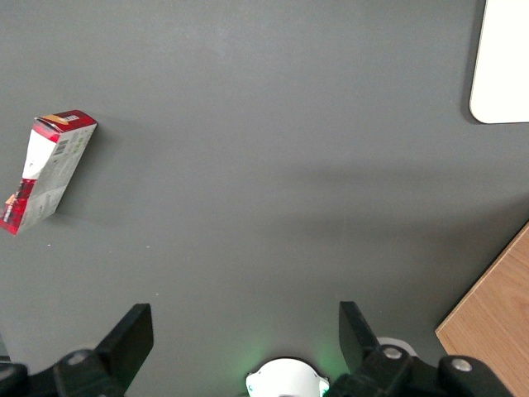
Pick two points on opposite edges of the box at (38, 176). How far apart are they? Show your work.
Actual span ≈ 22.4 cm
Edges: (11, 233), (71, 110)
Span in pixels = √((71 - 11)² + (233 - 110)²) = 137 px
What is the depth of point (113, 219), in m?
0.616
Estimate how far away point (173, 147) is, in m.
0.559
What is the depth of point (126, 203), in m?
0.603
